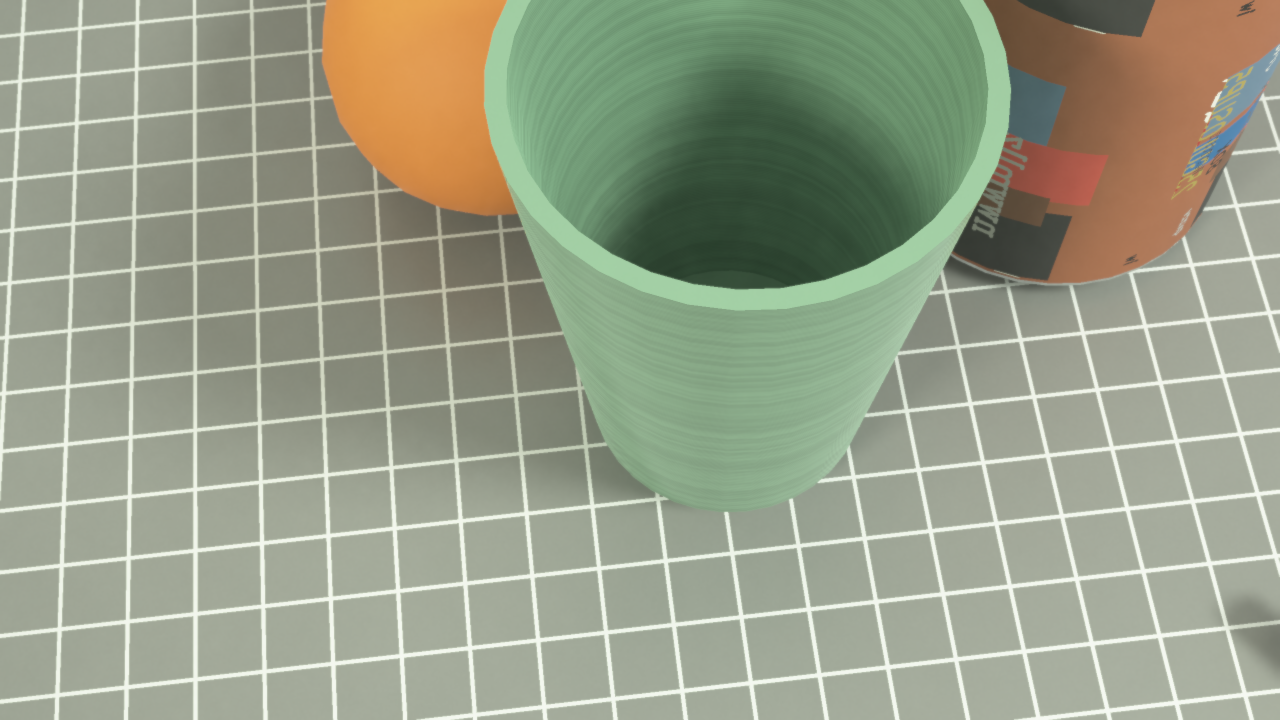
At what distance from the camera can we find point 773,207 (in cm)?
31.3

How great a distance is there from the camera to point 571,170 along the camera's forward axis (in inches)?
11.02

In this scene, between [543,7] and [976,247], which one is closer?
[543,7]

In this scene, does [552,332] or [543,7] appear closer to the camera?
[543,7]

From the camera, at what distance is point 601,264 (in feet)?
0.747

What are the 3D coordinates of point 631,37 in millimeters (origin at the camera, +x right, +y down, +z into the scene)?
(-1, -49, 273)

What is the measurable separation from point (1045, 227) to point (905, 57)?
0.197 ft

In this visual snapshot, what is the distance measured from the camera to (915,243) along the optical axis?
22.8 centimetres

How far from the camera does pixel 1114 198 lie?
0.301 m

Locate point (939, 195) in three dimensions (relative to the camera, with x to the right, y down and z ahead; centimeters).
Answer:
(4.4, -2.4, 26.2)

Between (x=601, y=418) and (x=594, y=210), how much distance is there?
3.5 centimetres

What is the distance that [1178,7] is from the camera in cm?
25.5

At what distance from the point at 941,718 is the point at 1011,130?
0.320 ft

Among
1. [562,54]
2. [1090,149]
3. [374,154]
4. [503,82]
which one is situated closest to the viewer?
[503,82]

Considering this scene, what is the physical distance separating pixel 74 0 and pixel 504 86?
6.46 inches

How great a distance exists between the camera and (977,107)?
24.4 centimetres

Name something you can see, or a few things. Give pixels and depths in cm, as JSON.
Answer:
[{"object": "cup", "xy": [742, 201], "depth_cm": 31.4}]

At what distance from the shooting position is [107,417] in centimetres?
32.4
